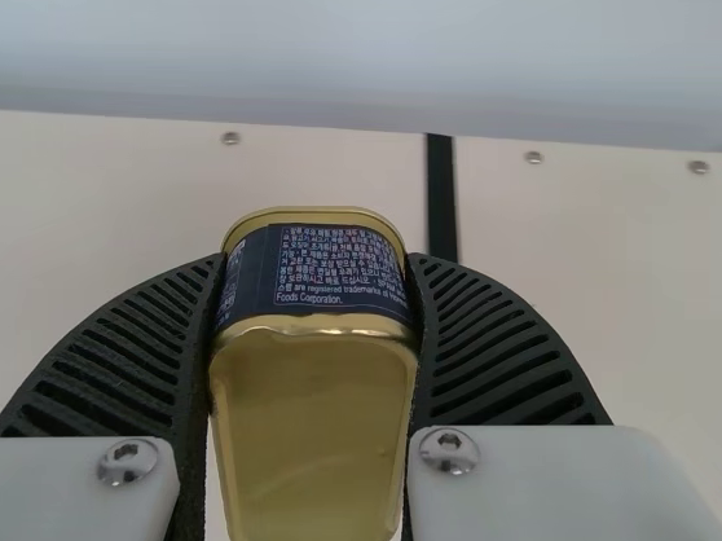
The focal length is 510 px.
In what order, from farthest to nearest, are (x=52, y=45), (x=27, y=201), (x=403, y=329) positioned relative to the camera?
(x=52, y=45)
(x=27, y=201)
(x=403, y=329)

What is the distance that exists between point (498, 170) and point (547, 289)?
0.366ft

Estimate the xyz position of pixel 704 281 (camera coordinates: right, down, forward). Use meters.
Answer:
(0.251, 0.008, 0.371)

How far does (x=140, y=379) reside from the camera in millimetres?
81

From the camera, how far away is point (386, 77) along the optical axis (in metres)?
0.440

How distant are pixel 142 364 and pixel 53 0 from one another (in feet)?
1.458

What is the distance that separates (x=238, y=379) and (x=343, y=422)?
23mm

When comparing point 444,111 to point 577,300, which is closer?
point 577,300

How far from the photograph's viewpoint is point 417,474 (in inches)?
2.40

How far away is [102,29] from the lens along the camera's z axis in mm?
419

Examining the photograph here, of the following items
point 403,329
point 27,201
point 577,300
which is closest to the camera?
point 403,329

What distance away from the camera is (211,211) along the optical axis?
15.57 inches

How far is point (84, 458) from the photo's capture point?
0.201 ft

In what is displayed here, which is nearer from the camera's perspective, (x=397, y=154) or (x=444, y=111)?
(x=397, y=154)

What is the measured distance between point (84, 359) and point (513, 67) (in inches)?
16.76

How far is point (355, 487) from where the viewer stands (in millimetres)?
113

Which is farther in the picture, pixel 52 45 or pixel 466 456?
pixel 52 45

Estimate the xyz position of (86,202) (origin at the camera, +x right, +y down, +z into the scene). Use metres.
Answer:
(-0.219, -0.054, 0.398)

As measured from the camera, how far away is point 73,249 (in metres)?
0.377

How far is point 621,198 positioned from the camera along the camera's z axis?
407mm

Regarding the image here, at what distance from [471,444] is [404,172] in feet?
1.205

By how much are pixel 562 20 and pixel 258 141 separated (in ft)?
0.854

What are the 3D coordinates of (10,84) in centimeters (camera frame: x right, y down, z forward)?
(-33.2, -17.6, 47.1)
